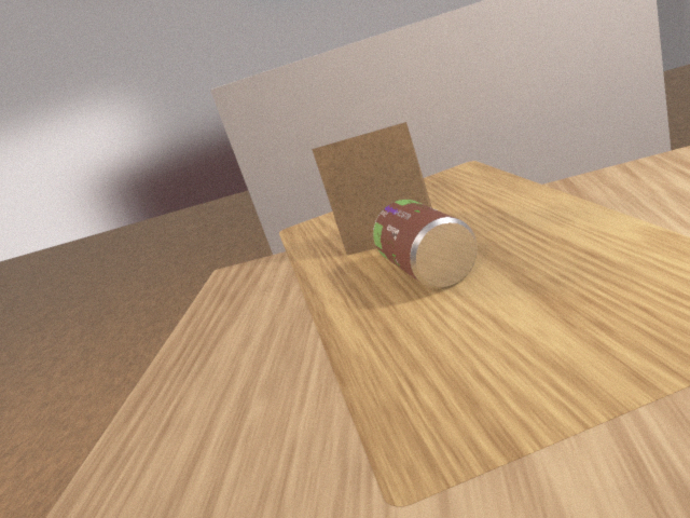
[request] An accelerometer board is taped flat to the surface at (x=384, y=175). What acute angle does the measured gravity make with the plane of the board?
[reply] 0 deg
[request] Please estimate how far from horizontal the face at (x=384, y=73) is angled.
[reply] 90 deg
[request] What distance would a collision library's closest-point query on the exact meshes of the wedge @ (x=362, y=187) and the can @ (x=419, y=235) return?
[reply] 4 cm
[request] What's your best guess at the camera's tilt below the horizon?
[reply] 21 deg
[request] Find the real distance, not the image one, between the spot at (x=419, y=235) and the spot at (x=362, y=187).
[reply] 18 cm
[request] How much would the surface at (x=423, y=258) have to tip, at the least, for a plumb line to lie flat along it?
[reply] 0 deg
